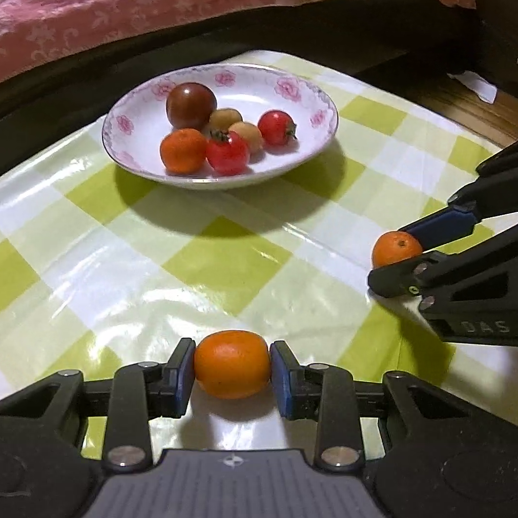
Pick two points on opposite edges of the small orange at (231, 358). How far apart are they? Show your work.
Real span ≈ 2.8 cm
Endpoints: (228, 330), (236, 399)
Span in the image = √((236 − 228)² + (399 − 330)²) = 69 px
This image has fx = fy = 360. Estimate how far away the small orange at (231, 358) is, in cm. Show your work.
Depth = focal length × real span / span in the image = 360 × 2.8 / 69 = 14.6 cm
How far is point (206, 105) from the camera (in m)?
0.268
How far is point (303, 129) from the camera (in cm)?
27.4
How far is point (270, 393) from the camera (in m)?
0.159
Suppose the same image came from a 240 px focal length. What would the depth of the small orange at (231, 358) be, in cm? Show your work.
Depth = focal length × real span / span in the image = 240 × 2.8 / 69 = 9.7 cm
